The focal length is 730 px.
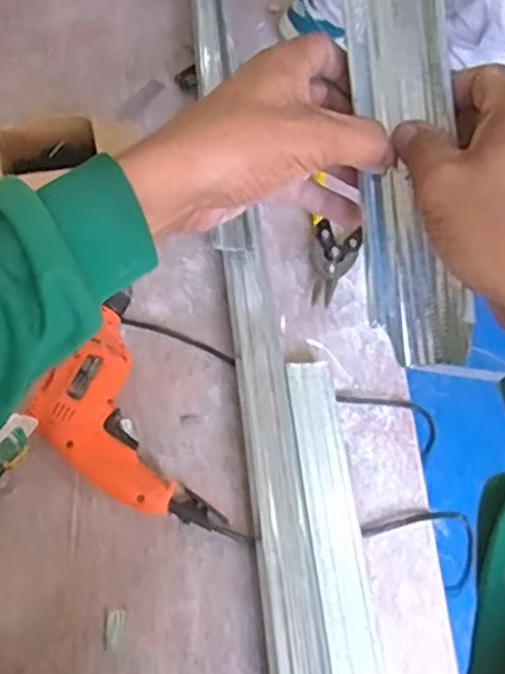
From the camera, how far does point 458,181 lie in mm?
344

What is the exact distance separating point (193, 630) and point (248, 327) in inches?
13.05

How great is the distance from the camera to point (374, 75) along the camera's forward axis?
16.48 inches

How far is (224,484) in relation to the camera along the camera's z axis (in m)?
0.758

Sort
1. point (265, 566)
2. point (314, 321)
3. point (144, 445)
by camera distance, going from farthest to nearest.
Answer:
point (314, 321) → point (144, 445) → point (265, 566)

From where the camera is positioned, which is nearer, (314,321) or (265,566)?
(265,566)

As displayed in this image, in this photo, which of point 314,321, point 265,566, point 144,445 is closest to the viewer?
point 265,566

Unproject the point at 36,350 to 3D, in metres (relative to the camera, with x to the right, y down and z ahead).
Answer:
(-0.100, 0.006, 0.324)

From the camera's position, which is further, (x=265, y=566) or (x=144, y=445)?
(x=144, y=445)

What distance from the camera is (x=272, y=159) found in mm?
345

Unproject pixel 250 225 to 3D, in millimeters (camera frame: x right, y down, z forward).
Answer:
(-6, -138, 892)

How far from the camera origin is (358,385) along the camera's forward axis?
85.9cm

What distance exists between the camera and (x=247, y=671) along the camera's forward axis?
0.689 meters

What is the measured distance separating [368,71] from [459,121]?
60 mm

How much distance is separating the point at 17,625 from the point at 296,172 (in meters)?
0.563

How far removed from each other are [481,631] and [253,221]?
64.0cm

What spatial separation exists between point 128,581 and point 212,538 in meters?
0.093

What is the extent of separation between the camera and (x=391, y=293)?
431 millimetres

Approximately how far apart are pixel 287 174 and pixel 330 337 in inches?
20.91

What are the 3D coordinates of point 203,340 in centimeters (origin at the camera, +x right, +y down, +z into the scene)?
(-6.2, 0.3, 86.7)

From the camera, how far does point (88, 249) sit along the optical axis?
1.102 ft

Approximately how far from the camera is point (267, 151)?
34.3 cm
